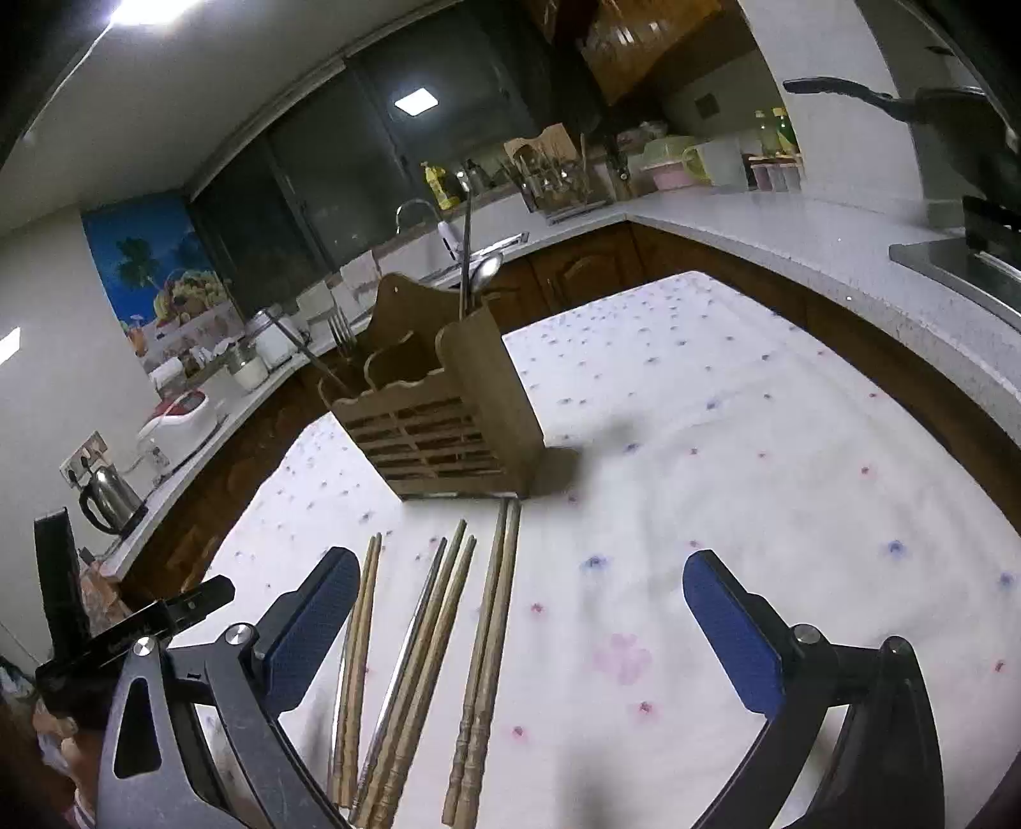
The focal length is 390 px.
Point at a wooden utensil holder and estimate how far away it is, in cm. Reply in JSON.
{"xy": [445, 418], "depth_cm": 26.5}
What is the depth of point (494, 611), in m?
0.22
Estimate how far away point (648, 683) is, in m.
0.15
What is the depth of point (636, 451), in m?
0.28
